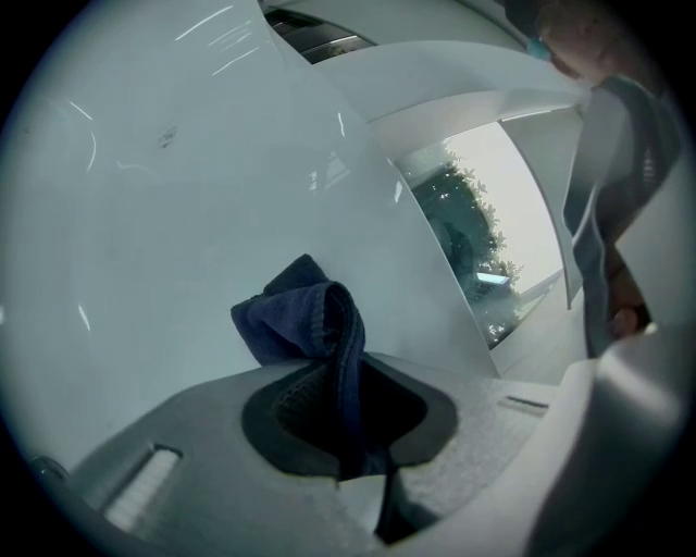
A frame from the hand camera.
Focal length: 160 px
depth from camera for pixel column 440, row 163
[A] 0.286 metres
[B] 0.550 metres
B
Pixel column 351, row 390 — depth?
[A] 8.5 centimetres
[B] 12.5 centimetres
A
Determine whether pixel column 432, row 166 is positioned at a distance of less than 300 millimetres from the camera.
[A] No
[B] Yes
A
